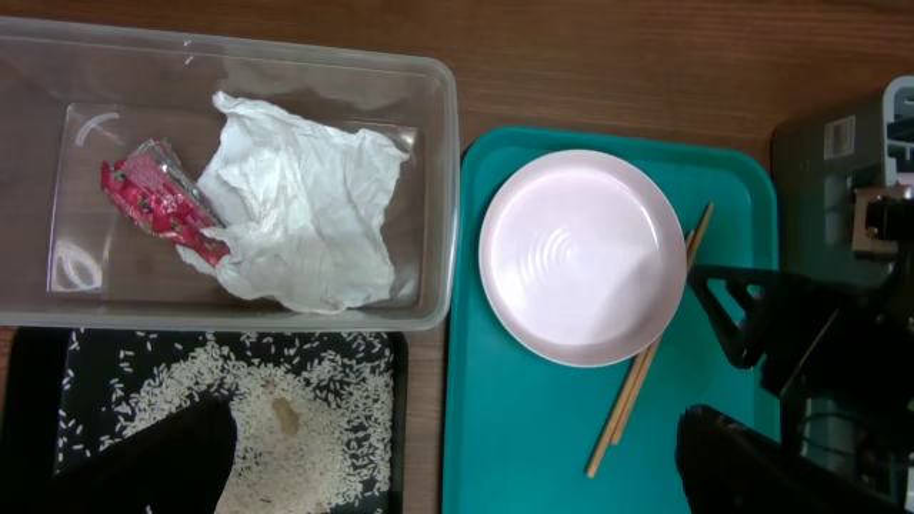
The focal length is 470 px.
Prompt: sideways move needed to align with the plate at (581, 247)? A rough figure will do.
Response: Right: 110mm.

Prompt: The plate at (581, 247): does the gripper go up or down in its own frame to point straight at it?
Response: Down.

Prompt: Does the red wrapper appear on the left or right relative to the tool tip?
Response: Left.

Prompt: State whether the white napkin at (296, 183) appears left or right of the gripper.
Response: Left.

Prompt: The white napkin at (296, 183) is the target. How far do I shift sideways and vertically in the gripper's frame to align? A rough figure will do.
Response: Left: 132mm; down: 38mm.

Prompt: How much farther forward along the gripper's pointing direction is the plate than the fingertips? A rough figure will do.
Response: 309mm.

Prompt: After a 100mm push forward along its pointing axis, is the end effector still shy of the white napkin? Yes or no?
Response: Yes.

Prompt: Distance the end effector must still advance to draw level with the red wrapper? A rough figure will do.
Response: 260mm.

